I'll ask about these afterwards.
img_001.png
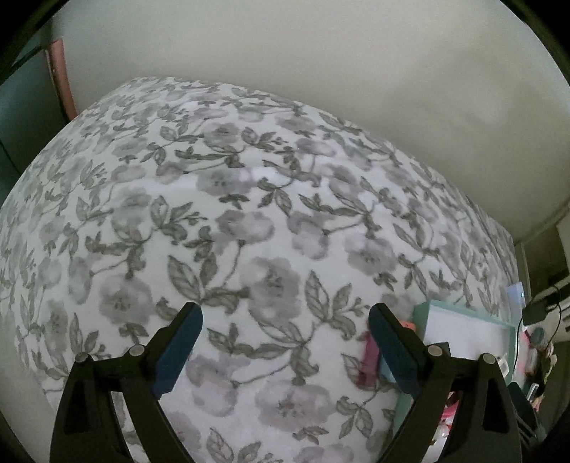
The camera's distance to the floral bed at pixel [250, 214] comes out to 26 cm.
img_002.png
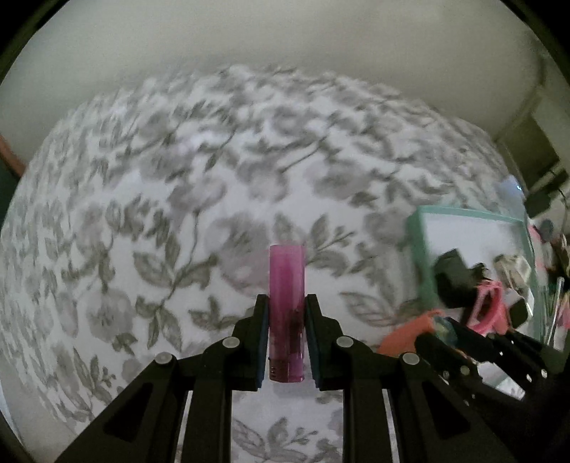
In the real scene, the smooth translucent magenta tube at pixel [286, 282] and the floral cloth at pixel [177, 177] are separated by 19 cm, point to point.
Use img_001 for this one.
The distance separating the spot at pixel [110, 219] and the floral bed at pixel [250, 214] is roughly 19 cm.
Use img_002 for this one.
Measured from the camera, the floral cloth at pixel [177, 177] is 23 cm away.
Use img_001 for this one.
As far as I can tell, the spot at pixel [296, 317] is 21 cm from the camera.
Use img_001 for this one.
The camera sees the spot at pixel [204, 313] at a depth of 19 cm.
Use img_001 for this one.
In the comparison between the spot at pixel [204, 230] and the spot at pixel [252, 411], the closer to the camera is the spot at pixel [252, 411].
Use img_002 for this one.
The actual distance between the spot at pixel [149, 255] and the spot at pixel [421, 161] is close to 36 cm.
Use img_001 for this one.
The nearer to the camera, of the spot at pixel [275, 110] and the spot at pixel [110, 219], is the spot at pixel [110, 219].
